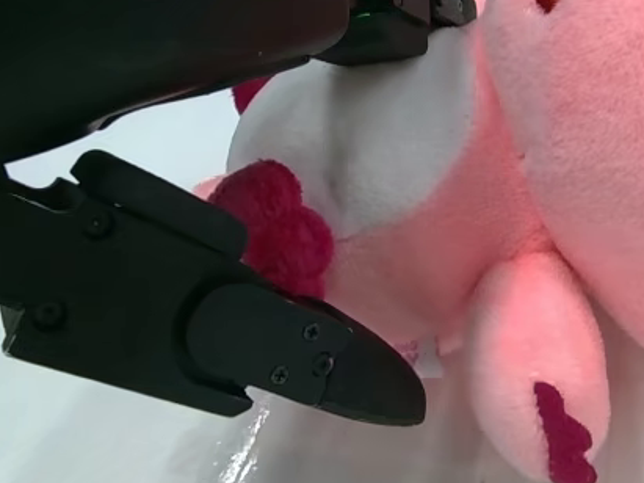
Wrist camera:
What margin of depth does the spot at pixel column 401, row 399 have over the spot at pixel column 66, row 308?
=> roughly 33 millimeters
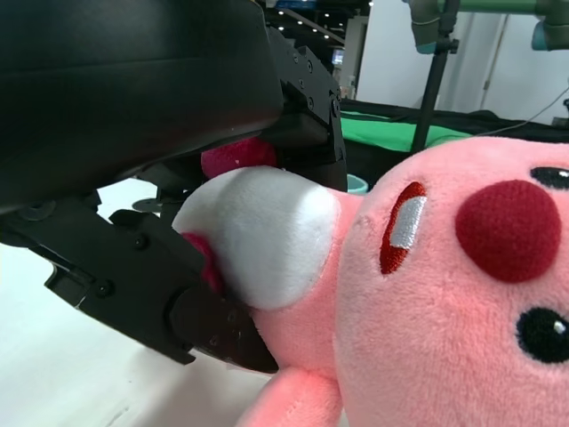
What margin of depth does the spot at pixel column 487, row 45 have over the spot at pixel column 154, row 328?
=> roughly 1710 millimeters
